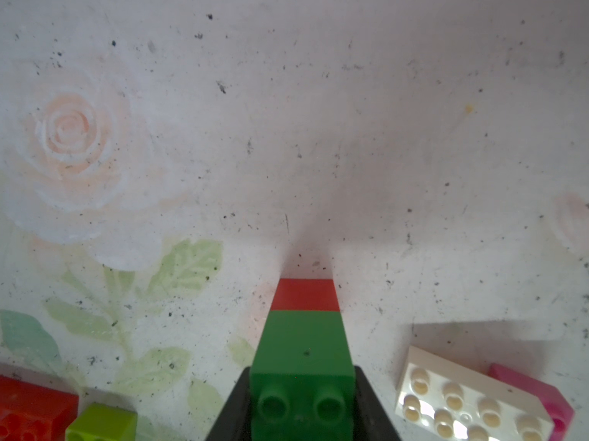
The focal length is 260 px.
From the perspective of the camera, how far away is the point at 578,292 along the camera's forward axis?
140 millimetres

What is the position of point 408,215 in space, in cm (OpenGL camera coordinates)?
(6.3, 0.2, -14.0)

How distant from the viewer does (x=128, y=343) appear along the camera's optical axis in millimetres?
165

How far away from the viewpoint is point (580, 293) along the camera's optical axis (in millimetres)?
140

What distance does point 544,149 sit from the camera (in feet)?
0.43

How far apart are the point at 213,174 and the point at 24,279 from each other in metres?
0.14

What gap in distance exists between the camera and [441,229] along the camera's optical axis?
14.0cm

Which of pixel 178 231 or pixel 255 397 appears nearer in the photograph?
pixel 255 397

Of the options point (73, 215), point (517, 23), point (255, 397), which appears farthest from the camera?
point (73, 215)

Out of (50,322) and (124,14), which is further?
(50,322)

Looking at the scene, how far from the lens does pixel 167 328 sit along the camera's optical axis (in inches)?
6.36

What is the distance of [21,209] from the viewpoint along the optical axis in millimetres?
156

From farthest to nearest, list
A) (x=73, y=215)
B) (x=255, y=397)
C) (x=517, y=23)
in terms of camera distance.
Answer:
(x=73, y=215), (x=517, y=23), (x=255, y=397)

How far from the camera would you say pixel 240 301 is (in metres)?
0.15

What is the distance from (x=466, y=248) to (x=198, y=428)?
0.20 metres

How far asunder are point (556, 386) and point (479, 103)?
6.56 inches

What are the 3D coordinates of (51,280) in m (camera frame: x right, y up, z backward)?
(-0.148, -0.034, -0.162)

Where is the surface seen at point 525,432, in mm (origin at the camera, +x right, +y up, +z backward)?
(110, -94, -115)

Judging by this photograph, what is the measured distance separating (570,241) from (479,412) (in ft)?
0.33

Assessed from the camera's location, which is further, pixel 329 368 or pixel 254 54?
pixel 254 54

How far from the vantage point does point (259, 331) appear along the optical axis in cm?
15.7

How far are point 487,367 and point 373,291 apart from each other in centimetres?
8.6

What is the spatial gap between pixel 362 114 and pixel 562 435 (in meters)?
0.18
